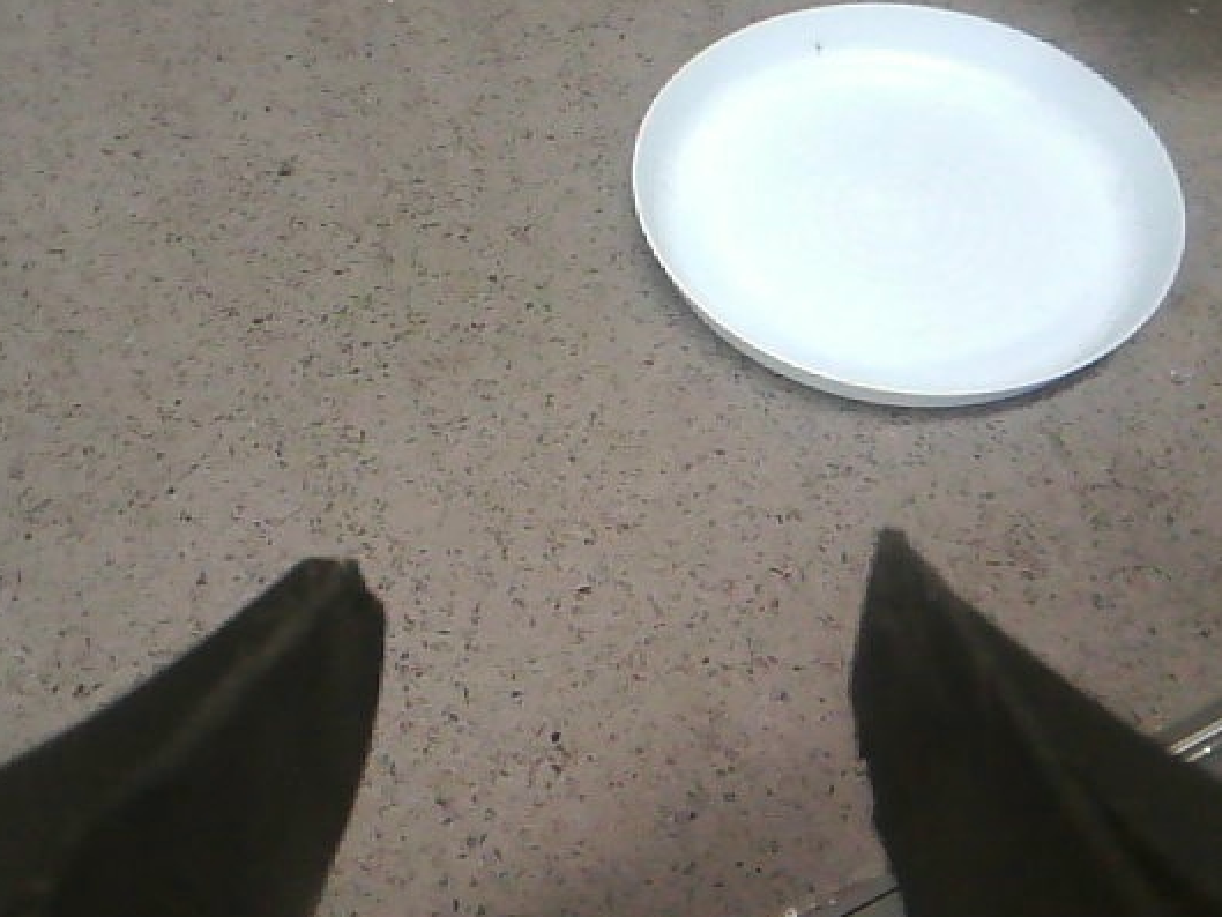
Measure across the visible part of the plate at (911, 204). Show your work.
Actual size: about 18.1 cm
Edges: (636, 205), (1183, 205)
Apparent size = 1183 - 636 = 547 px
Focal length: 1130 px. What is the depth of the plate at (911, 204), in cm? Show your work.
Distance = focal length * actual size / apparent size = 1130 * 18.1 / 547 = 37.4 cm
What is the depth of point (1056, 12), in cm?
46.2
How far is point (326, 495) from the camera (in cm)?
33.7
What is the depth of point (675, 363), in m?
0.363
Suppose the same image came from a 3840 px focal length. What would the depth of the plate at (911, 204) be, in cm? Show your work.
Distance = focal length * actual size / apparent size = 3840 * 18.1 / 547 = 127.1 cm
